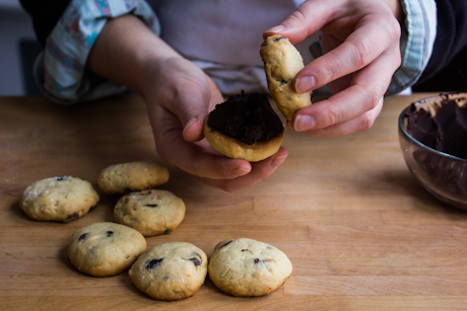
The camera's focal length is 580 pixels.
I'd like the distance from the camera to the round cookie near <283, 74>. 40.4 cm.
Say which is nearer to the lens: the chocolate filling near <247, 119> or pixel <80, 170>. The chocolate filling near <247, 119>.
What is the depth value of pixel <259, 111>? 42.6 cm.
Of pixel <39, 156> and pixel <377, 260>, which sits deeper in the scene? Pixel <39, 156>.
